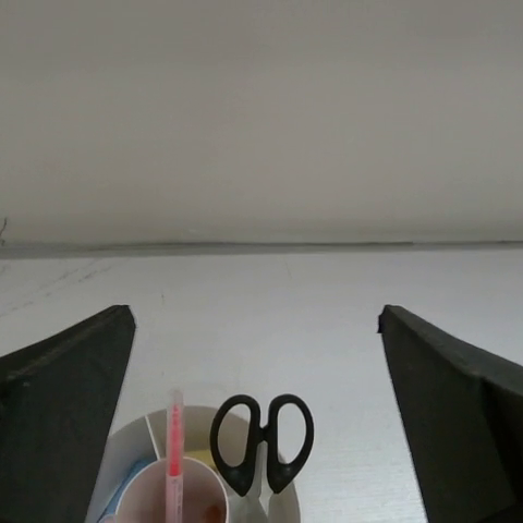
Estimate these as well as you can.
You're trying to reach the white divided cup seen at (x=290, y=503). Move left or right?
A. right
B. left
=> A
Is the pink pen seen at (x=175, y=449) positioned less than 8.8 centimeters from the arm's fingertips?
A. No
B. Yes
=> A
